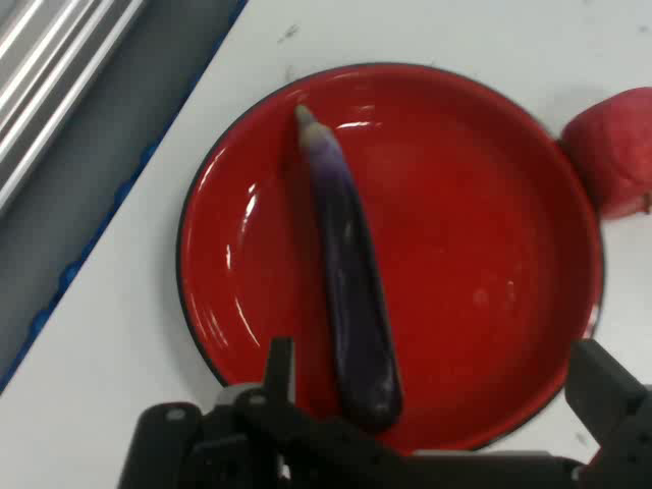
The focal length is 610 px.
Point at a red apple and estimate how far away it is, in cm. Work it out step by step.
Location: (616, 154)
Endpoints: (606, 100), (606, 219)
Size in pixels = 219 - 100 = 119 px
True size ≈ 7.0 cm
Distance = focal length * true size / size in pixels = 610 * 7.0 / 119 = 35.9 cm
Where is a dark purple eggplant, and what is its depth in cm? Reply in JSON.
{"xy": [351, 296], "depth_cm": 35.1}
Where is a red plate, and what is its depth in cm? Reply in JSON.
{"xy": [479, 234], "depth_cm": 38.0}
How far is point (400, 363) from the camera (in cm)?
35.7
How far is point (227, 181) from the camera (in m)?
0.384
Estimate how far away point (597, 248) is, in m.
0.353
